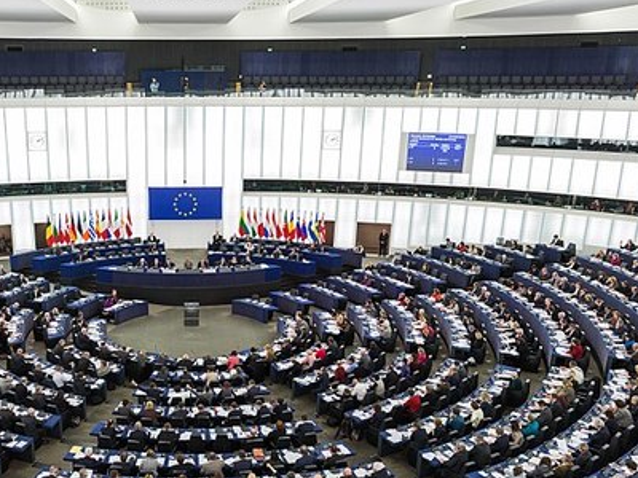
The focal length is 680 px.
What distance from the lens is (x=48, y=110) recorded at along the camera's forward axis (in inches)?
1318

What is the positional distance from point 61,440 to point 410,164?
2483cm

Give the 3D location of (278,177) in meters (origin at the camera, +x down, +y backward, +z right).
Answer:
(-3.32, -37.28, -2.45)

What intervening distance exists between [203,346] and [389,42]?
23320 mm

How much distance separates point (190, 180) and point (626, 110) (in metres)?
20.6

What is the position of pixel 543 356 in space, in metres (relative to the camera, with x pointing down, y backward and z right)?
(3.49, -21.63, 6.39)

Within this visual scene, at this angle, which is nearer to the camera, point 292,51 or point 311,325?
point 311,325

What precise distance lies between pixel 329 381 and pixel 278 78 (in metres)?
25.2

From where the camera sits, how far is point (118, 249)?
101ft

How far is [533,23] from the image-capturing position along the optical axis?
36745mm

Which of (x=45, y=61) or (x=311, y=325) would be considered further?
(x=45, y=61)

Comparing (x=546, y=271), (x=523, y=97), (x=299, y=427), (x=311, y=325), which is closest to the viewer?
(x=299, y=427)

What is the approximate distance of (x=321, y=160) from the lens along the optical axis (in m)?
36.9

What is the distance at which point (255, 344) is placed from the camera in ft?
78.1

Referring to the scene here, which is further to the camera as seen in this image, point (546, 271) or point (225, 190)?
point (225, 190)

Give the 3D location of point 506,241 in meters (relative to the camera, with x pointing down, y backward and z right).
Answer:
(0.15, -33.89, 8.37)

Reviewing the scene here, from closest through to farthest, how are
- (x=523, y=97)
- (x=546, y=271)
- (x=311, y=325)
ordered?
(x=311, y=325) < (x=546, y=271) < (x=523, y=97)

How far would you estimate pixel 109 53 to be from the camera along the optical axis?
3789cm

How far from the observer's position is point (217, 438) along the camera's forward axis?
1481cm

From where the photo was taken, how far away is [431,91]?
3615 cm

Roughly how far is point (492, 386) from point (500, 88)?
22934 millimetres

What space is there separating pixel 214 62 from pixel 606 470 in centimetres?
3169

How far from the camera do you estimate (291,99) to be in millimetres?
35637
